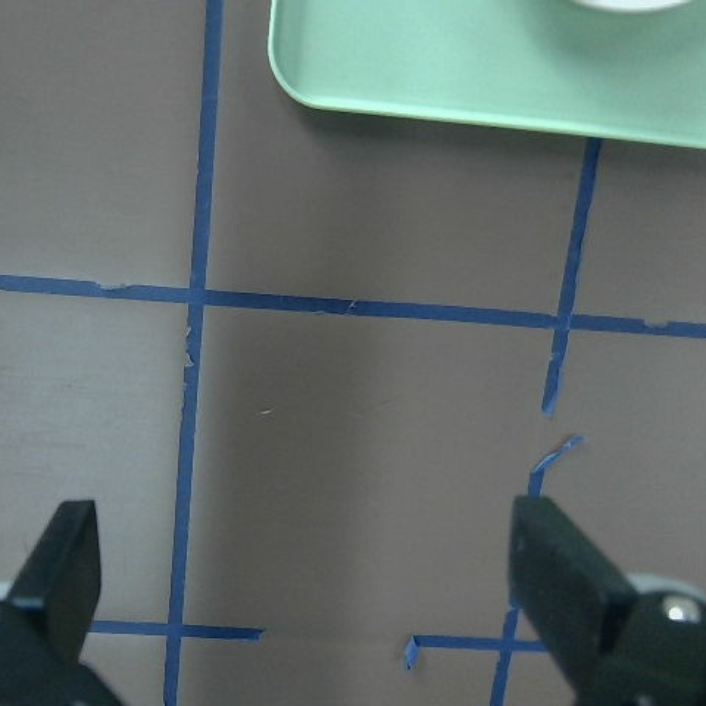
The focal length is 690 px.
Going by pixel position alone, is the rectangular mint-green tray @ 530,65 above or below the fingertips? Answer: above
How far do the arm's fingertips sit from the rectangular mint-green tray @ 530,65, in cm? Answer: 36.1
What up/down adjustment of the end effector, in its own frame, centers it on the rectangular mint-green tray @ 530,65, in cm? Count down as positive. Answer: -15.3
